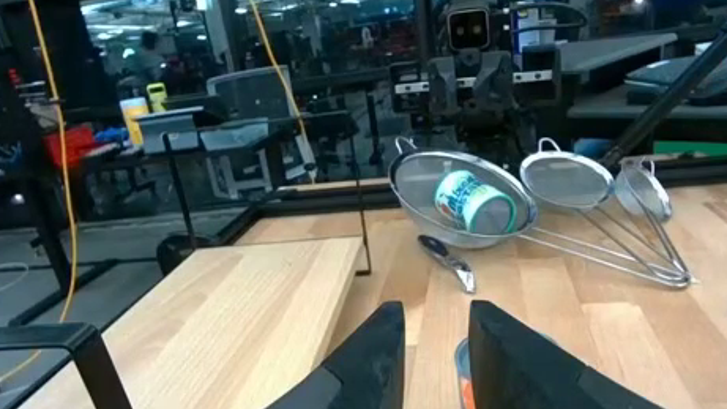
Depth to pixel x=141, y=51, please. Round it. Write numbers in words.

Eleven feet.

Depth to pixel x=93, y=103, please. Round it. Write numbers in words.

Eleven feet.

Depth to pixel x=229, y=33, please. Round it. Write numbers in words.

Eleven feet.

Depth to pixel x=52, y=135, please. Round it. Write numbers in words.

Eight feet.

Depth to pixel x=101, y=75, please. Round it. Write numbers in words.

Eleven feet.

